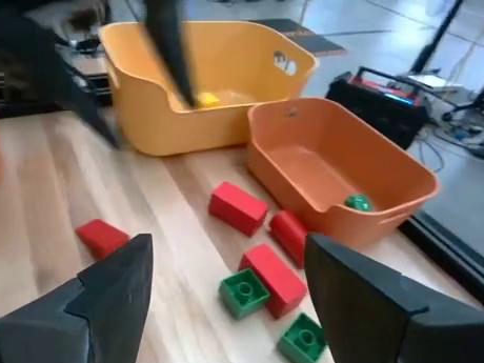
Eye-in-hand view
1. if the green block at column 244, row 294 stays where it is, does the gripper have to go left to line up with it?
no
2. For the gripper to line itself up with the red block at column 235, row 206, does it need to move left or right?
right
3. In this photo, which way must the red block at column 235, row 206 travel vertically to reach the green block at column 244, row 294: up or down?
down
